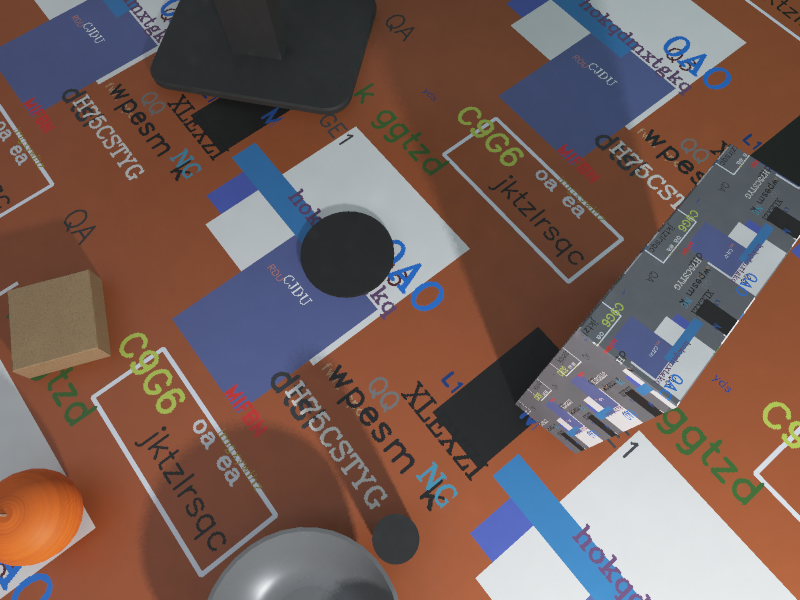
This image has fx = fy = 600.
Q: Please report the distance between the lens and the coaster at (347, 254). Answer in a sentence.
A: That's 56.3cm.
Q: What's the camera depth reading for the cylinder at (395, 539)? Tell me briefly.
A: 41.9cm, roughly.
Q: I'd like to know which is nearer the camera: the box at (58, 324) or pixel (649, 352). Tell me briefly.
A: Going with pixel (649, 352).
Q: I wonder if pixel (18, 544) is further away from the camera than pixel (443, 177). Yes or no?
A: no
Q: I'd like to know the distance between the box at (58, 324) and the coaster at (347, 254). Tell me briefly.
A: About 25.8cm apart.
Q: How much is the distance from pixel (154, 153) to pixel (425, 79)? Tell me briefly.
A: ~29.2cm
